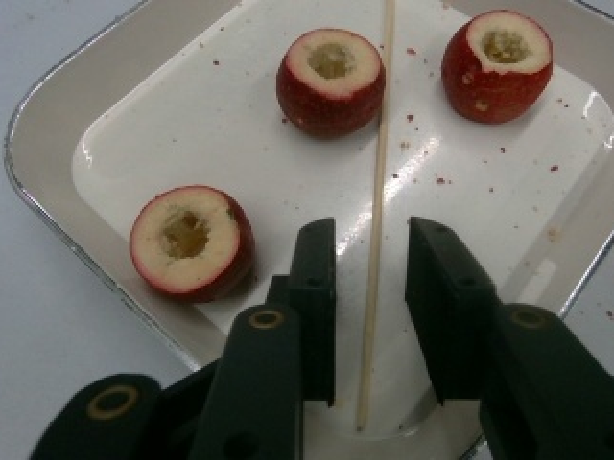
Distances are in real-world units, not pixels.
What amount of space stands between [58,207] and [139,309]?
4.2cm

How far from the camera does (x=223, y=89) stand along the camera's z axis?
139 mm

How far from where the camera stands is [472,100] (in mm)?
118

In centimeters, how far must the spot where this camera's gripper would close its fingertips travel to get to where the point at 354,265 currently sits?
0.4

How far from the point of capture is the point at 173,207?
104 mm

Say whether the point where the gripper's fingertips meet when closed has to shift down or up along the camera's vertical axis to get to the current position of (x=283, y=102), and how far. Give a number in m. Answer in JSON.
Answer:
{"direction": "up", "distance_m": 0.043}

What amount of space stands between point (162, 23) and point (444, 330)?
13.0 cm

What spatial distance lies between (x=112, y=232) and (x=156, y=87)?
5.3 cm

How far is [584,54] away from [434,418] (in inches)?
4.75

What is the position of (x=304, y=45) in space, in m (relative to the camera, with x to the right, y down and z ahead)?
(-0.001, -0.052, 0.118)

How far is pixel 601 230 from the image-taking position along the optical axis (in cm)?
10.0

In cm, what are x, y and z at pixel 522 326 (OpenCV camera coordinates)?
(3.3, 1.5, 6.2)

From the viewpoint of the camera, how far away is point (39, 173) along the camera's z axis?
0.121 m

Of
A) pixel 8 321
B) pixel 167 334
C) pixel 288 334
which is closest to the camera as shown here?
pixel 288 334

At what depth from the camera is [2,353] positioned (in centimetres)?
11.6

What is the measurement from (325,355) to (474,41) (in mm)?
97

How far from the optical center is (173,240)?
107mm

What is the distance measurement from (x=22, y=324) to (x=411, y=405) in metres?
0.107

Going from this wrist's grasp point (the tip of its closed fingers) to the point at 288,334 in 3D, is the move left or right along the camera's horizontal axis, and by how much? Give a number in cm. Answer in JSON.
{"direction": "left", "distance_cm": 1.8}

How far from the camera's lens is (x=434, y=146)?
0.412 ft

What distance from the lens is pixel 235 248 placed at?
9.9cm

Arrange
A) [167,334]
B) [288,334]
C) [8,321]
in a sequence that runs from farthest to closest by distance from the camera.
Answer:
[8,321]
[167,334]
[288,334]

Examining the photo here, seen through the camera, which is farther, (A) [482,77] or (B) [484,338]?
(A) [482,77]

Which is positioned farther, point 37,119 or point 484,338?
point 37,119

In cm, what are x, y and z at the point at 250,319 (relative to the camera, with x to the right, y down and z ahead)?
(-0.9, 1.5, 6.9)

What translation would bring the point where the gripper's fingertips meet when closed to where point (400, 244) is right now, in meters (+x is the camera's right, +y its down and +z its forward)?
(0.011, -0.004, 0.002)
